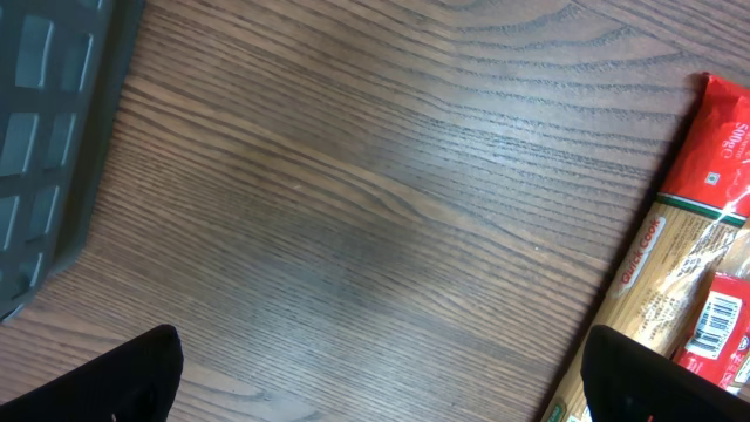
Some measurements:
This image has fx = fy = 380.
The package near (x=696, y=217): still ahead of the fingertips after they advance 200 mm in the direction they face? Yes or no?
No
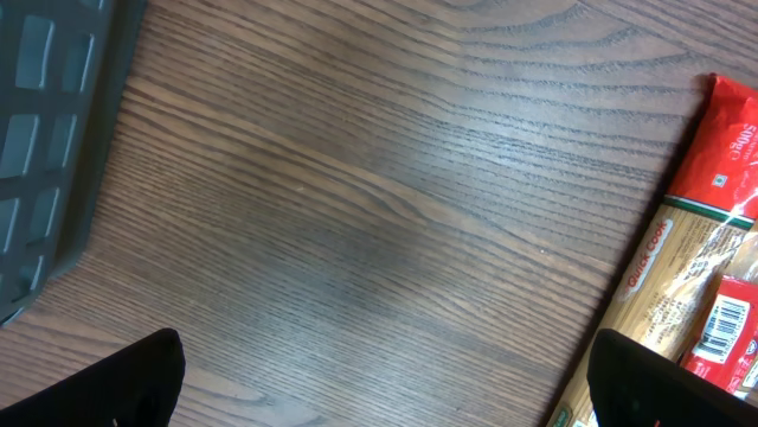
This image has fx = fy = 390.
The red packet near (x=719, y=357): still ahead of the fingertips after they advance 100 mm in the direction they face? Yes or no?
No
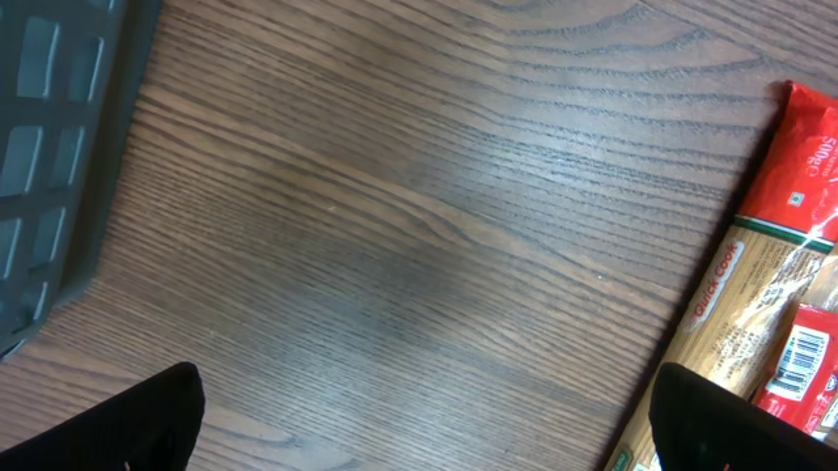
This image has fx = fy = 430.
The red packet near (x=795, y=394): still ahead of the fingertips after they advance 50 mm in the direction they face? Yes or no?
Yes
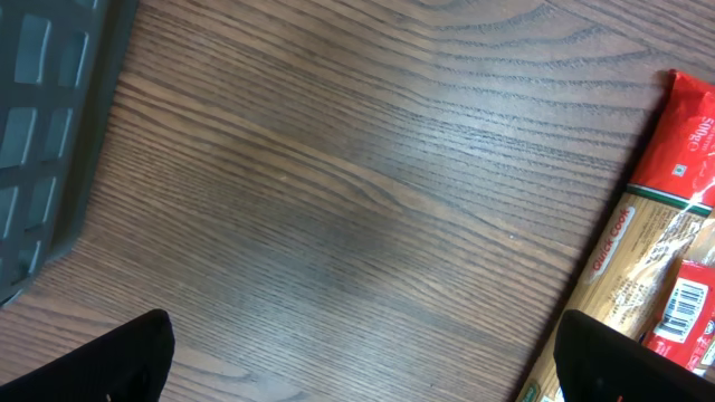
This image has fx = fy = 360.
The pasta package near (x=666, y=202): still ahead of the fingertips after they advance 130 mm in the direction they face? Yes or no?
No
